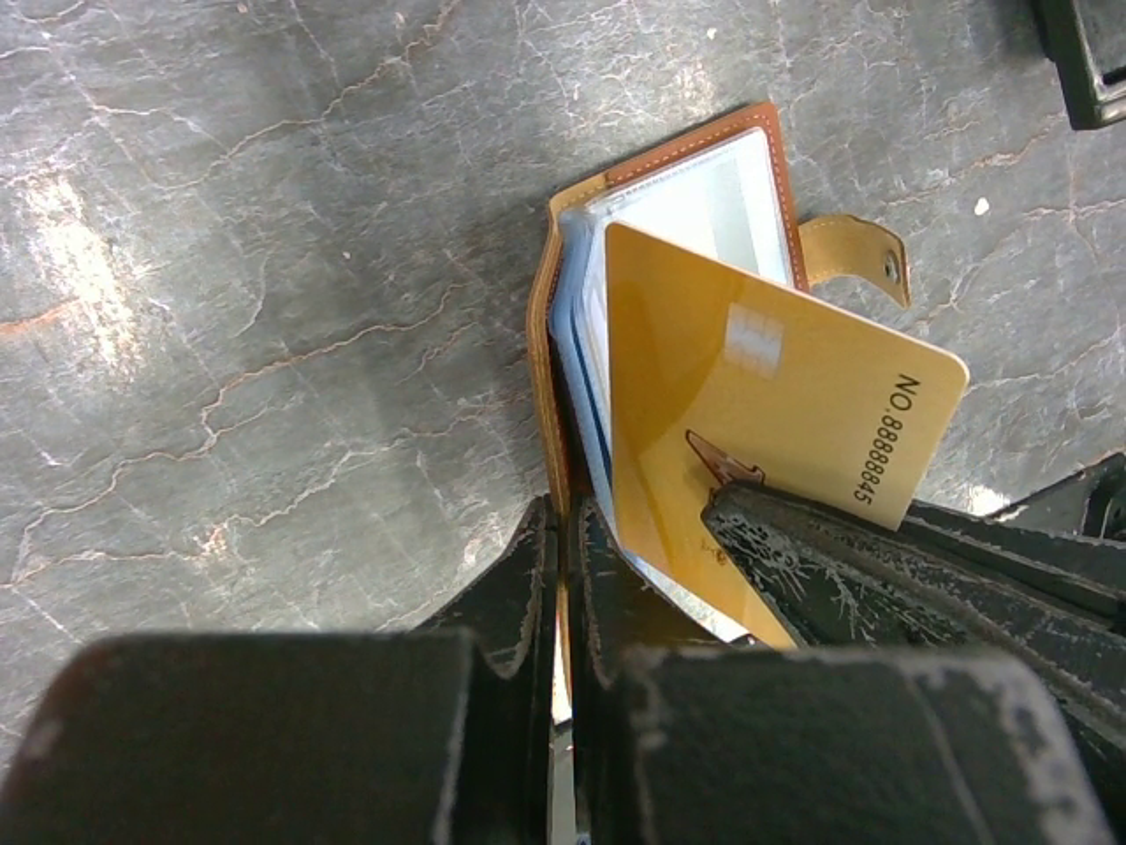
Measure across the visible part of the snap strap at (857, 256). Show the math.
Physical span ~ 3.5 cm
Edges: (802, 245), (909, 268)
Span in the image = sqrt((909 - 802)**2 + (268 - 245)**2) = 109 px
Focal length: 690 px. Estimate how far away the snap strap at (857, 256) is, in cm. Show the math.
Depth = focal length * physical span / span in the image = 690 * 3.5 / 109 = 22.2 cm
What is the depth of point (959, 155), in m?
0.244
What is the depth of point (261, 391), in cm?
17.2
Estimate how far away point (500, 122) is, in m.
0.174
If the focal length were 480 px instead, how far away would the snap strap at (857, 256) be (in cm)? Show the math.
Depth = focal length * physical span / span in the image = 480 * 3.5 / 109 = 15.4 cm
